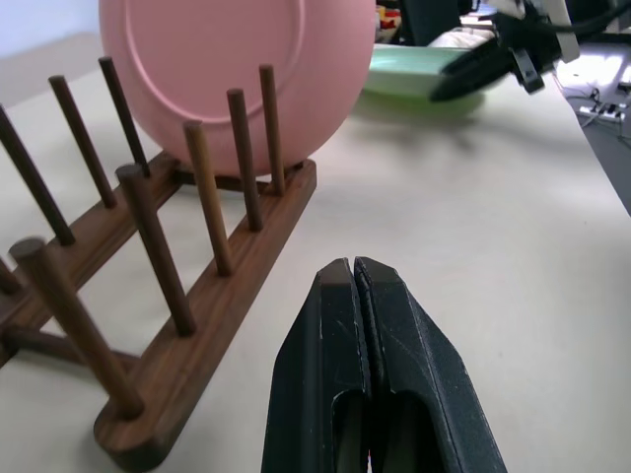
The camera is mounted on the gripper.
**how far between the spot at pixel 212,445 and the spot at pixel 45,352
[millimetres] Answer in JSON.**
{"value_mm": 94}

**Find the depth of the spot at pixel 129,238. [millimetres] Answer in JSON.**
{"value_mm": 249}

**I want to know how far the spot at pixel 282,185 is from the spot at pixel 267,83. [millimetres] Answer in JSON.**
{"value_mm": 63}

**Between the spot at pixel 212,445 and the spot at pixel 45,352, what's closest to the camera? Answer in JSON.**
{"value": "spot at pixel 212,445"}

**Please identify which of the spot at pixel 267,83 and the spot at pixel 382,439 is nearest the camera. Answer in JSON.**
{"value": "spot at pixel 382,439"}

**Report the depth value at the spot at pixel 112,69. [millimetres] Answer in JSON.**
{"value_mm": 234}

